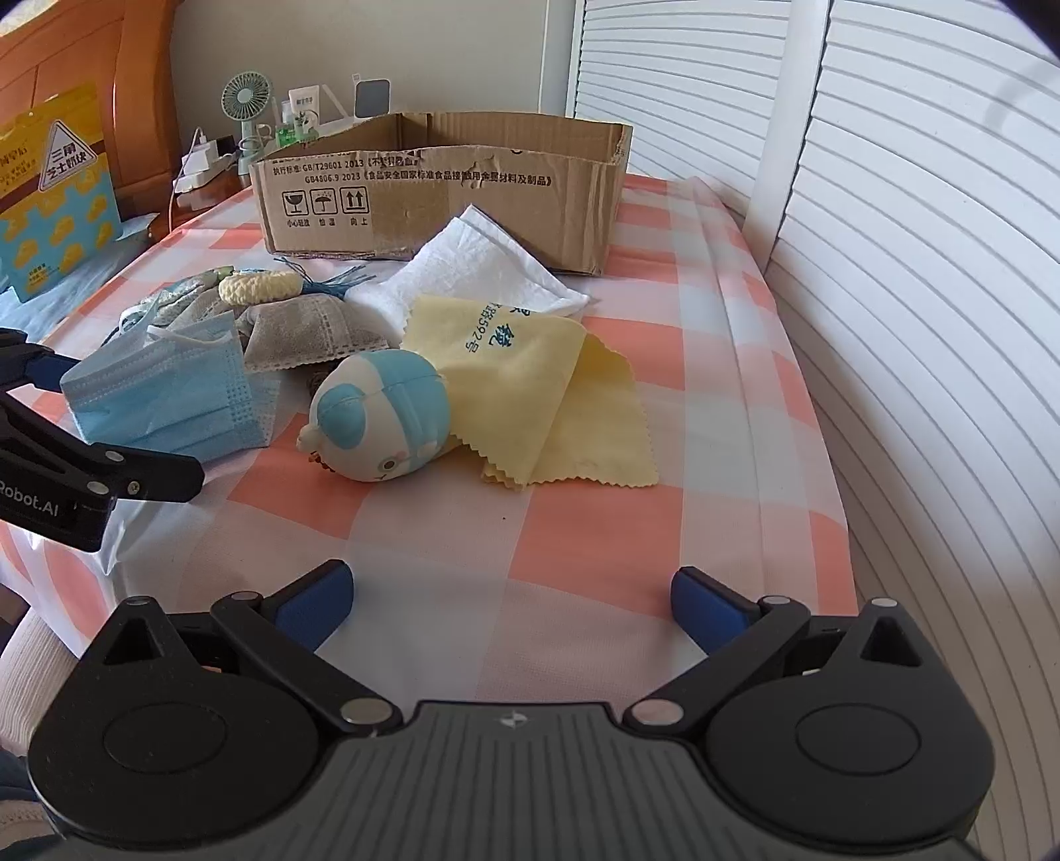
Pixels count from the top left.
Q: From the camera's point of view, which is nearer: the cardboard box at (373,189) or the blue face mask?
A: The blue face mask.
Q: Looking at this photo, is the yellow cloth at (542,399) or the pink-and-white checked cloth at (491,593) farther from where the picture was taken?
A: The yellow cloth.
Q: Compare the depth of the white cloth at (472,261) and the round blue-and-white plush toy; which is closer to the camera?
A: The round blue-and-white plush toy.
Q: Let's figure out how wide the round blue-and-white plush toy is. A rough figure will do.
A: 5 cm.
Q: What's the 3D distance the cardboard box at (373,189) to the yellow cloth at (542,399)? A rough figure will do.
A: 20 cm.
